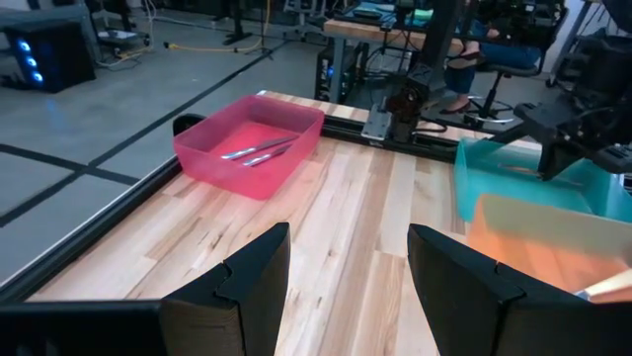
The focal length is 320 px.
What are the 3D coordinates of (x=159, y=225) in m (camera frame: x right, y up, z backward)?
(-0.229, -0.064, -0.457)

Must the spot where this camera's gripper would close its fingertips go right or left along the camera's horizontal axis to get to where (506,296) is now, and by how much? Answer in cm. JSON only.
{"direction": "right", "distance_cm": 2.5}

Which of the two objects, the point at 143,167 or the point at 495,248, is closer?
the point at 495,248

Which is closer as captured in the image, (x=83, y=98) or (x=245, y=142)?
(x=245, y=142)

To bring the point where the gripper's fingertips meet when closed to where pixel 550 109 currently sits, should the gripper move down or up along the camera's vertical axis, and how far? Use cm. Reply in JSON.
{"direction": "up", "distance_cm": 12.1}

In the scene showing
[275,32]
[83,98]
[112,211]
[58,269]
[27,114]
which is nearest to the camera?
[58,269]

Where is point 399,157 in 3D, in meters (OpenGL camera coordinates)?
(0.166, 0.048, -0.665)

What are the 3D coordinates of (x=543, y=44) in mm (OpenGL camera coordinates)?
(1346, 821, -1899)

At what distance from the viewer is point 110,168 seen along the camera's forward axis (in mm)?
1868

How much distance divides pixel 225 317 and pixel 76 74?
3.529 m

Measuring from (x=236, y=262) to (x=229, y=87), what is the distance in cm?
314.5

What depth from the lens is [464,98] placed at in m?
2.278

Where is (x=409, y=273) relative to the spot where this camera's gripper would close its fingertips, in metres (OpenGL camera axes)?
(0.110, -0.104, -0.316)

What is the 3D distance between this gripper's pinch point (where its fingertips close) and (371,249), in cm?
35.9

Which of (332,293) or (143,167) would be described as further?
(143,167)

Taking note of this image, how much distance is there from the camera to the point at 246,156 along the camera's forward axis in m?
0.618

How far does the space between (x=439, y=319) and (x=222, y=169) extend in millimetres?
466

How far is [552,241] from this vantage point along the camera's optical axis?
0.479 meters

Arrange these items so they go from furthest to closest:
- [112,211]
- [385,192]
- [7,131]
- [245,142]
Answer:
[7,131] → [245,142] → [385,192] → [112,211]

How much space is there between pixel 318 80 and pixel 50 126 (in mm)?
1942

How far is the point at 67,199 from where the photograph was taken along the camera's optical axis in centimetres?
163.4

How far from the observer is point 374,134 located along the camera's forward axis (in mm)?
690

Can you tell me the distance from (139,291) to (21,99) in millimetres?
3086

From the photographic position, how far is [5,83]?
2.637m

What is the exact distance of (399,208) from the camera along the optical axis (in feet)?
1.750

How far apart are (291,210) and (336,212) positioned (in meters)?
0.071

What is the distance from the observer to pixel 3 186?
1.682m
